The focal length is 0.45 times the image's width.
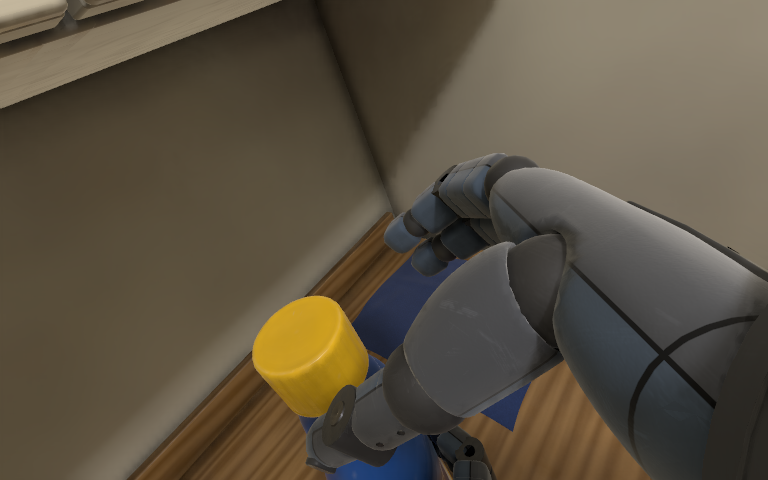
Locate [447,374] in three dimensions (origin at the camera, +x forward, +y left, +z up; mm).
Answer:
(76, -13, -28)

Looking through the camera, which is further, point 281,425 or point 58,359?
point 281,425

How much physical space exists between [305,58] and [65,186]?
312 mm

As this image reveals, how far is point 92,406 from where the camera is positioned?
0.364 m

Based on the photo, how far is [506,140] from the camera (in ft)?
1.470

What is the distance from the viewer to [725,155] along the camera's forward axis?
32.9cm

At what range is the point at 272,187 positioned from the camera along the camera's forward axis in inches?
18.85

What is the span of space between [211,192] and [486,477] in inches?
15.27

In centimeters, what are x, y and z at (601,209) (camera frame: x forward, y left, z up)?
(6.9, -4.1, 0.6)

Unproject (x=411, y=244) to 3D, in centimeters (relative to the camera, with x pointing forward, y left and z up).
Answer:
(17.3, -1.3, -0.2)

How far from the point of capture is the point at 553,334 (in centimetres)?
6.7

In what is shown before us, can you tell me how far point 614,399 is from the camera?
5.1 centimetres

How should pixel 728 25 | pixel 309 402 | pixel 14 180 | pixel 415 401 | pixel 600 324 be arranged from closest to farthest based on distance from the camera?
pixel 600 324, pixel 415 401, pixel 309 402, pixel 728 25, pixel 14 180

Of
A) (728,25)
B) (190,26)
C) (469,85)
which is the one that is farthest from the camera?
(469,85)

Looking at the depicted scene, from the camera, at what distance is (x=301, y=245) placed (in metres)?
0.530

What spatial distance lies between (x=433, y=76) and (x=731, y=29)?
272 mm

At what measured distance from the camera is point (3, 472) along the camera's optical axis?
32.1 centimetres

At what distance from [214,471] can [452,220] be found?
1.486 feet

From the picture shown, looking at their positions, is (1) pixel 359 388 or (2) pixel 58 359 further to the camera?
(2) pixel 58 359

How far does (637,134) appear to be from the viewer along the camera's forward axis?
0.360m

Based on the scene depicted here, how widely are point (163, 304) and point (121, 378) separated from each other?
0.084 metres

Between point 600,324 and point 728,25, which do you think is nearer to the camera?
point 600,324

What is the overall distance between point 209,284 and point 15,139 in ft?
0.707
